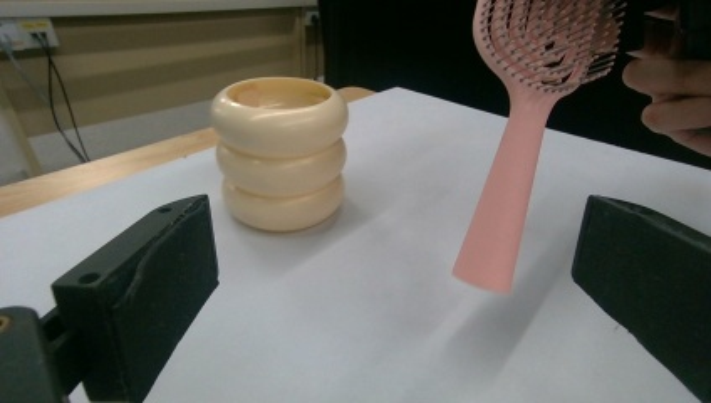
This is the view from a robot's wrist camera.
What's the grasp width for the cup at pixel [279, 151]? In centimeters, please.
9.7 cm.

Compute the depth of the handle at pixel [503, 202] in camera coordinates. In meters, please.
0.189 m.

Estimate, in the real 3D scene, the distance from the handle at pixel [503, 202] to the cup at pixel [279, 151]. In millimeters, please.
147 mm.

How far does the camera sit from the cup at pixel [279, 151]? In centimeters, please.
24.9 cm.

